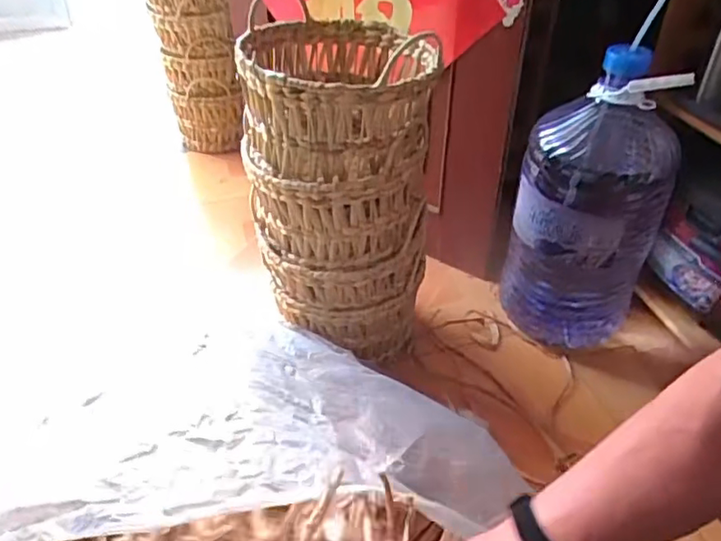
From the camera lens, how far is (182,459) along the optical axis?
55.3 centimetres

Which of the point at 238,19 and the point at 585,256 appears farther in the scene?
the point at 238,19

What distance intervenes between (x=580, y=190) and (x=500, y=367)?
33.7 cm

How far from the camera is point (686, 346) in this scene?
1.025 meters

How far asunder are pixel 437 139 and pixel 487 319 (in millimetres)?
344

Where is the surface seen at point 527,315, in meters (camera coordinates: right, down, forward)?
(0.297, 0.079, 1.071)

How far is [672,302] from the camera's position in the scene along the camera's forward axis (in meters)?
1.035

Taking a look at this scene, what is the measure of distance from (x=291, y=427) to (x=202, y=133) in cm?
112.4

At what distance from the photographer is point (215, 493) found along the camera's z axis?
519mm

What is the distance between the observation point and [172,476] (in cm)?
53.8

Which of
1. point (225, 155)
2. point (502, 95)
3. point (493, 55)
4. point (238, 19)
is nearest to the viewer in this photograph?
point (493, 55)

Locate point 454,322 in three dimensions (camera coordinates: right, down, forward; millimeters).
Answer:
(169, 94, 1085)

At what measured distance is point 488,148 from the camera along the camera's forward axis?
114.8cm

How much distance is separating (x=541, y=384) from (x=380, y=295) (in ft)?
1.048

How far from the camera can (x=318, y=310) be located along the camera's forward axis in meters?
0.901

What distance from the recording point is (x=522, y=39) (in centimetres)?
94.5

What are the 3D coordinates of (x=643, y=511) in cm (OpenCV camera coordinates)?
(18.9, 16.1, 40.9)

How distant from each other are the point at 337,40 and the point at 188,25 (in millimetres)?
670

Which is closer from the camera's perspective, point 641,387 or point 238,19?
point 641,387

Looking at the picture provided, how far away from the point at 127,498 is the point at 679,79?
0.801m

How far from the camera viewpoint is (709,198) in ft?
2.985

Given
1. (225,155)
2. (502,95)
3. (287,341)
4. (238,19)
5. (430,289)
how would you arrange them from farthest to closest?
(225,155)
(238,19)
(430,289)
(502,95)
(287,341)

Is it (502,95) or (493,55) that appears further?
(502,95)
